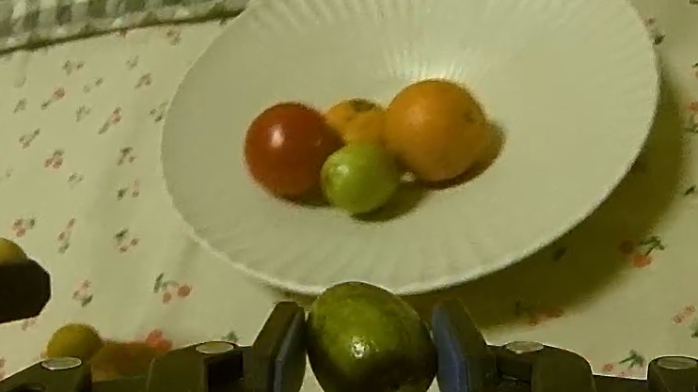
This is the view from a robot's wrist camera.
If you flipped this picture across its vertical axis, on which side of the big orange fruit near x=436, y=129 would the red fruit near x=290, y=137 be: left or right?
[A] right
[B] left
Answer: [A] right
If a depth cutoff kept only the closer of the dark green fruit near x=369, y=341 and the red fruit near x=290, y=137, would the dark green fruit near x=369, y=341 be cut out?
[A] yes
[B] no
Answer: [B] no
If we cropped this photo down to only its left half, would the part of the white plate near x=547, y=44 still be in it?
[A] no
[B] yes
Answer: [A] no
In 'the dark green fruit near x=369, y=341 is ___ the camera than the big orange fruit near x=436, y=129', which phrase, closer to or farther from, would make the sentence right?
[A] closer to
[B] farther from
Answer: [A] closer to
